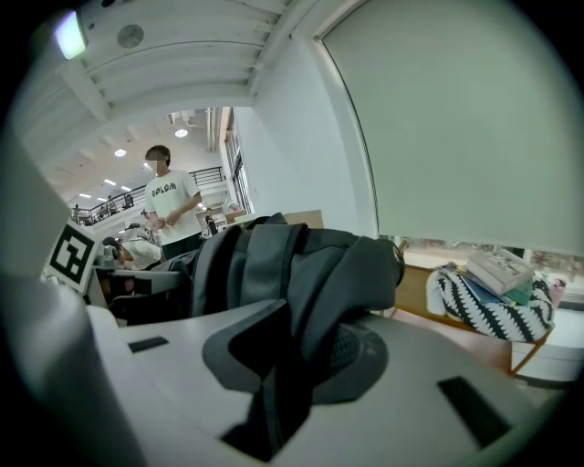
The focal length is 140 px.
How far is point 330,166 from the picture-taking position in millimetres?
865

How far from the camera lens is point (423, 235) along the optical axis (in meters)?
0.64

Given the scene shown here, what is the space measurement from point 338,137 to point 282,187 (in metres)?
0.92

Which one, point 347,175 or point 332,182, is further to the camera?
point 332,182

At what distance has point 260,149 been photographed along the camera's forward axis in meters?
1.76

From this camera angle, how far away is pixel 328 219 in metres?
1.05

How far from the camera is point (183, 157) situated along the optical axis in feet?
15.75

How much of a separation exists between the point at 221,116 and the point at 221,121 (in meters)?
0.28

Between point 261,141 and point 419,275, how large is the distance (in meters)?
2.13

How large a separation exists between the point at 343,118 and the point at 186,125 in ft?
22.97

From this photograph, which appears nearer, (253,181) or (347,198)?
(347,198)

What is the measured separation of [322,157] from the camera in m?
0.90

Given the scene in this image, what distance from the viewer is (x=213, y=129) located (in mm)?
4435

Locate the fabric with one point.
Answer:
(351, 273)

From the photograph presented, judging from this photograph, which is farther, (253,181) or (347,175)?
(253,181)

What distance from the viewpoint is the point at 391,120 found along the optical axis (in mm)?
578

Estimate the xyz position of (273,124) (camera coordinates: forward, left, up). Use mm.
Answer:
(1290, 246, 1201)

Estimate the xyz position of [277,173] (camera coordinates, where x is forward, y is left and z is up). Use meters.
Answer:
(1.538, 0.207, 0.690)
